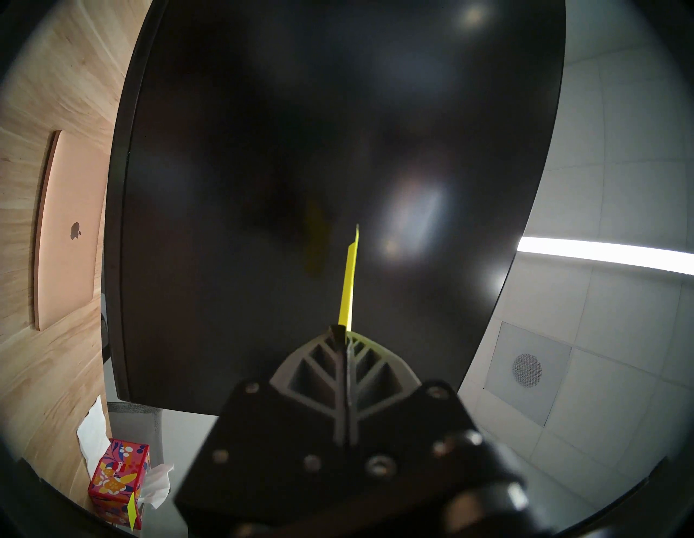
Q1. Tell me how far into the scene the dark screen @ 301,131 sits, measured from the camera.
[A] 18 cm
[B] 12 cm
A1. [A]

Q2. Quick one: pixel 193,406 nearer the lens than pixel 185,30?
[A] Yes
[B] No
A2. [B]

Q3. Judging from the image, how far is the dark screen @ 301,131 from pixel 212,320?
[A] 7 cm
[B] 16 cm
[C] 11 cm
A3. [B]

